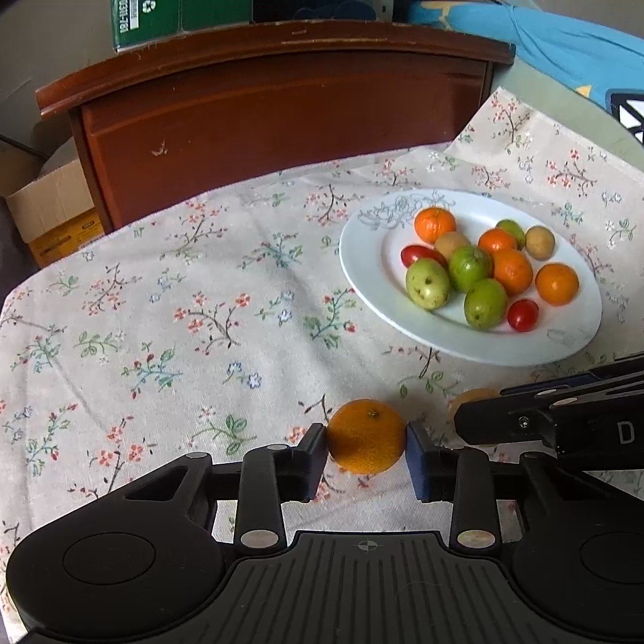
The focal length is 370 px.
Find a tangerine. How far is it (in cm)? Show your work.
Position in the image: (366, 436)
Endpoints: (367, 399), (367, 474)
Span in pixels = 474 - 399 = 75 px
Physical span ≈ 3.1 cm
Distance = focal length × physical span / span in pixels = 370 × 3.1 / 75 = 15.3 cm
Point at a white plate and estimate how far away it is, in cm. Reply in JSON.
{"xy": [467, 347], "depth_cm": 20.4}
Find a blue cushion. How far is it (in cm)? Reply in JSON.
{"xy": [640, 99], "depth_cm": 22.3}
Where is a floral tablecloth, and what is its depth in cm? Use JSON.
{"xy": [169, 322], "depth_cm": 21.9}
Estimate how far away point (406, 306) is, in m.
0.22
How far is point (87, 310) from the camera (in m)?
0.22
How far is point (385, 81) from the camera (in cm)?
30.5
